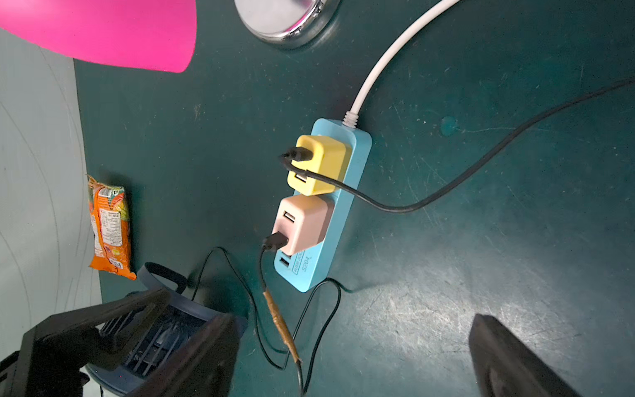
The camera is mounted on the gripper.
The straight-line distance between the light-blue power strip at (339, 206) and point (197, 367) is 0.193 metres.
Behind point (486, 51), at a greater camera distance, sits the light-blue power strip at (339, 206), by 0.069 metres.
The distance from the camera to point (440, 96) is 0.223 metres.
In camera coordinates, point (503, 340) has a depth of 0.079 metres.
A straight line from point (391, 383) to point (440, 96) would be 0.255 metres long.
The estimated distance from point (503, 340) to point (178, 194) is 0.462 metres.
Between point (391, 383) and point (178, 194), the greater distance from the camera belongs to point (178, 194).
